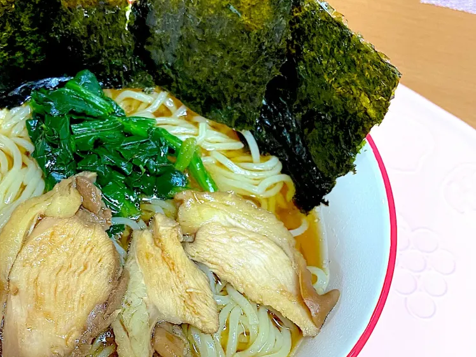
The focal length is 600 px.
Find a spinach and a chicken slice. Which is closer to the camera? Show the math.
Spinach: pixel (109, 146), depth ≈ 24.3 cm
Chicken slice: pixel (49, 289), depth ≈ 21.2 cm
Comparison: 21.2 < 24.3
Answer: chicken slice
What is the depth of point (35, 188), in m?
0.248
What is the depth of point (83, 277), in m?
0.213
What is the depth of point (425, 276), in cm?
23.4
